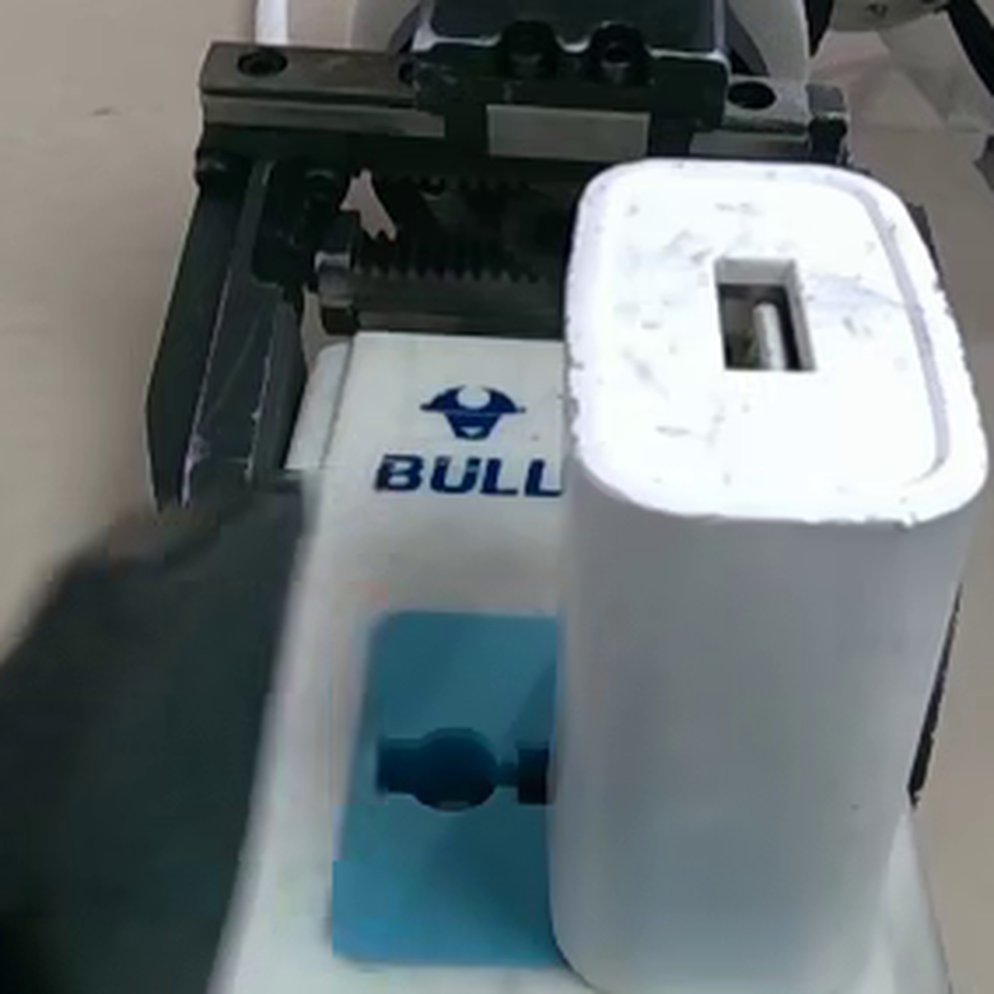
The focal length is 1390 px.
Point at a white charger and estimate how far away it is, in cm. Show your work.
Pixel: (754, 589)
Endpoints: (566, 578), (958, 590)
Span in the image = √((958 − 566)² + (590 − 578)²) = 392 px
Physical span ≈ 2.4 cm
Depth = focal length × physical span ÷ span in the image = 1390 × 2.4 ÷ 392 = 8.5 cm
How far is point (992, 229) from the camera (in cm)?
27.1
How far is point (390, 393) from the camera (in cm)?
15.3
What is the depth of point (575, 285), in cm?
9.6
